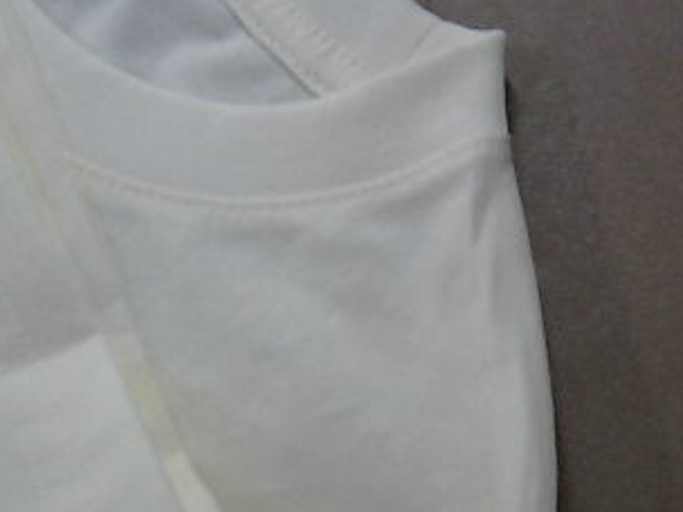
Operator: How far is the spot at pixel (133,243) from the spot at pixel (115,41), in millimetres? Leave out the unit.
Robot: 46
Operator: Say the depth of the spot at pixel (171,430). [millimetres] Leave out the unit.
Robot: 190
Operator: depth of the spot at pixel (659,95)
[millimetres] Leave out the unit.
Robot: 197
